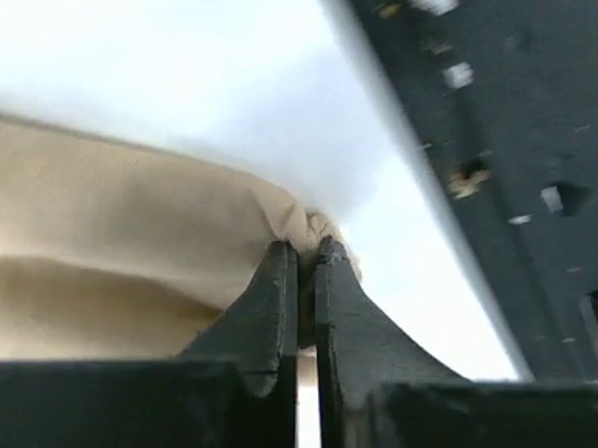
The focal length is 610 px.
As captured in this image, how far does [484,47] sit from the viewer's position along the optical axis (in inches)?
4.16

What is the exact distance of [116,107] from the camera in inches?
4.87

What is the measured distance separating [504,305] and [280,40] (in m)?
0.101

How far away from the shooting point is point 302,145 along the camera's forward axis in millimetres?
127

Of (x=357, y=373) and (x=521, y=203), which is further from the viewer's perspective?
(x=521, y=203)

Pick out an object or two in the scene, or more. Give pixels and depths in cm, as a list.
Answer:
- tan cloth (6, 226): 14.0 cm

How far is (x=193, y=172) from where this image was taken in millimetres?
134

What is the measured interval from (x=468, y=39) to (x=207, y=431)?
0.090 meters

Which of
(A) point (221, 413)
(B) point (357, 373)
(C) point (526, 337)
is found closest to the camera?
(A) point (221, 413)

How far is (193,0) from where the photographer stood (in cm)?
10.4

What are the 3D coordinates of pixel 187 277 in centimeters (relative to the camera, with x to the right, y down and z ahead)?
(-2.7, 1.3, 14.8)

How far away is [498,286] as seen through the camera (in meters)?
0.160

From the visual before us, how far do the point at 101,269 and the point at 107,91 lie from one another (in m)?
0.049

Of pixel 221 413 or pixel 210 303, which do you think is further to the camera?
pixel 210 303

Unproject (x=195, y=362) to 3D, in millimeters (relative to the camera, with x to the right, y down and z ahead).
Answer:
(-6, 8, 36)

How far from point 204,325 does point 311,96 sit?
0.071 metres

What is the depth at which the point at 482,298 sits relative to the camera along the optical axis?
16.5 cm

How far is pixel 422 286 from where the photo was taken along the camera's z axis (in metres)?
0.160
